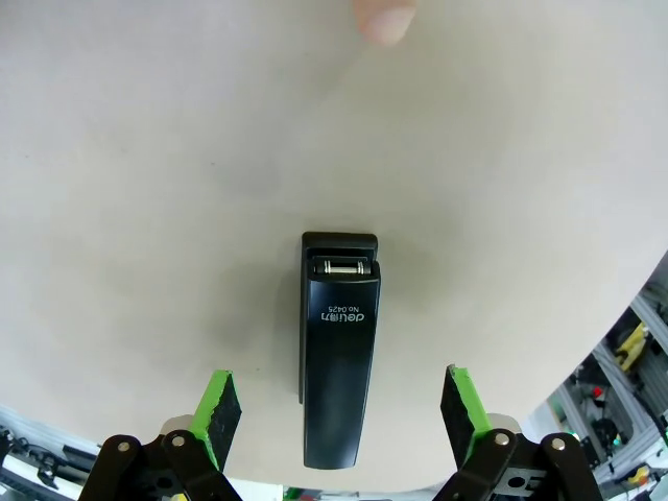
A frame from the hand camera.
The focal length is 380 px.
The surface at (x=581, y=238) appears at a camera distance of 16.7 cm.
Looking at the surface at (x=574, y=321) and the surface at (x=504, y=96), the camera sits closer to the surface at (x=504, y=96).
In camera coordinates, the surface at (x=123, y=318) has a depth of 20.1 cm.
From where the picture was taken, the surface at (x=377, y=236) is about 16.9 cm away.
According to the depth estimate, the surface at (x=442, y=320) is 19.9 cm from the camera.
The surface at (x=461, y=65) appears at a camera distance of 12.6 cm.
